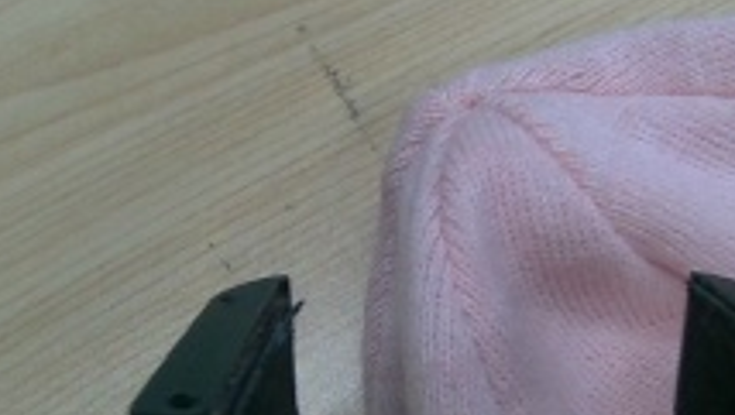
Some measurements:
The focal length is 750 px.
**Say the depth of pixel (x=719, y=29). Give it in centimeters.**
Approximately 15.8cm.

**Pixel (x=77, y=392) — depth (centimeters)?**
Approximately 15.8cm.

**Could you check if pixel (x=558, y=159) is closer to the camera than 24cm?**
Yes.

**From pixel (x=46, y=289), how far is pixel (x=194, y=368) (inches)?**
Approximately 4.1in.

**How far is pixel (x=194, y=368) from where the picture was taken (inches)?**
Approximately 3.1in.

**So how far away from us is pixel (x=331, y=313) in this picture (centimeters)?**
Approximately 16.0cm.

